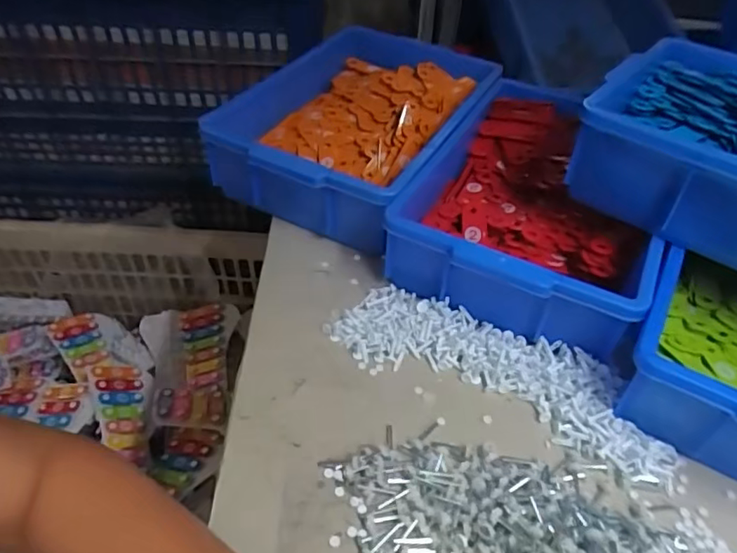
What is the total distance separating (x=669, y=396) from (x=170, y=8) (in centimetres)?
92.4

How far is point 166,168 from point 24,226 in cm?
29.3

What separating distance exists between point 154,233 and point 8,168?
41.9 centimetres

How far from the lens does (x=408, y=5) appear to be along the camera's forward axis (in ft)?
3.520

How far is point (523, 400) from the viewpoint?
1.647ft

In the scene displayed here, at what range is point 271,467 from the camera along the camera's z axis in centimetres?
44.2

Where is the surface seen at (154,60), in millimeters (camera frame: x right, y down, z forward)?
(-390, -394, 1019)

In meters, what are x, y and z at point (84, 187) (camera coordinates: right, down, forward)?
(-0.625, -0.195, 1.229)

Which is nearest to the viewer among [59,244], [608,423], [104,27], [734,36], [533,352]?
[608,423]

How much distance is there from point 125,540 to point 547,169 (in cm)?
53.3

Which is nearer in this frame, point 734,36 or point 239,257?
point 734,36

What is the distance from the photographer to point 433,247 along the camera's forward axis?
1.678 feet

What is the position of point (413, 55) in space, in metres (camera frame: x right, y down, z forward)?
(0.066, -0.324, 0.818)

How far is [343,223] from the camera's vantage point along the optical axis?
616 millimetres

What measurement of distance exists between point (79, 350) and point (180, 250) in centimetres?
27.0

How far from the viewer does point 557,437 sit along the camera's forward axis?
476 millimetres

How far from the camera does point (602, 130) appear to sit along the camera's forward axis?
500 millimetres

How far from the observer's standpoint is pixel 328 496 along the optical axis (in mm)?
429

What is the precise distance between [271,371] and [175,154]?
825mm

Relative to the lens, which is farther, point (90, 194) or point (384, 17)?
point (90, 194)

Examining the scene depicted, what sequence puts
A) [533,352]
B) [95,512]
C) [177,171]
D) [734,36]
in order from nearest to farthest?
[95,512] < [533,352] < [734,36] < [177,171]

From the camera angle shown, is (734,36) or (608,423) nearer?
(608,423)

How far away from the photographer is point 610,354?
0.511 meters
